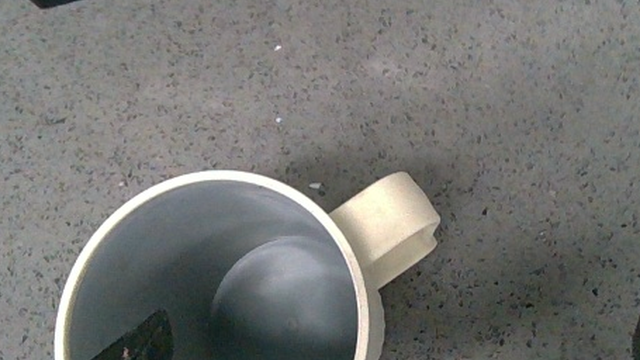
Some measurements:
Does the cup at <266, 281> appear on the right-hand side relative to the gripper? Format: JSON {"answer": false}
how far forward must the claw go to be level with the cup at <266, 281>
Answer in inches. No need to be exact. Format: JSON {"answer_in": 4}
